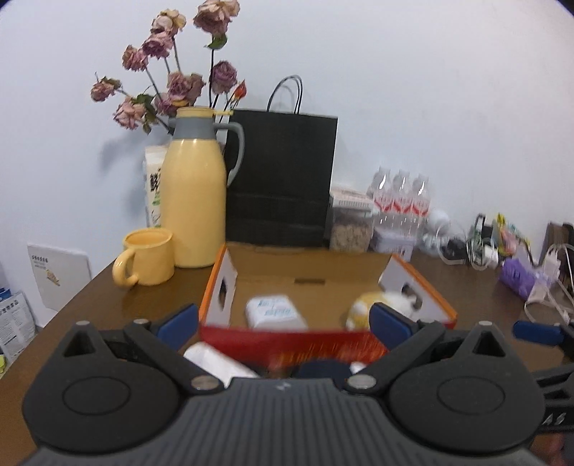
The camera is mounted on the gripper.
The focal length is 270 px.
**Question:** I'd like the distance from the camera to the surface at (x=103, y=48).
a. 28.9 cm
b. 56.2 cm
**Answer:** b

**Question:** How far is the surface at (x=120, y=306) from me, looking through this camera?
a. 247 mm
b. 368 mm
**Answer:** b

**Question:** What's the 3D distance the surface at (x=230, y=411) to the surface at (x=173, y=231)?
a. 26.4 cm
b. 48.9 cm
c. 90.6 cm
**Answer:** b

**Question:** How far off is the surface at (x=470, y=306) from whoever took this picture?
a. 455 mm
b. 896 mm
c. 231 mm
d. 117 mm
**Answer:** a

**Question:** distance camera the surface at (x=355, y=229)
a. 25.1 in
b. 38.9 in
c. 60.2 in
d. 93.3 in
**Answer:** a

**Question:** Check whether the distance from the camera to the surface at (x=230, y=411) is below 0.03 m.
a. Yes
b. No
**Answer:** b

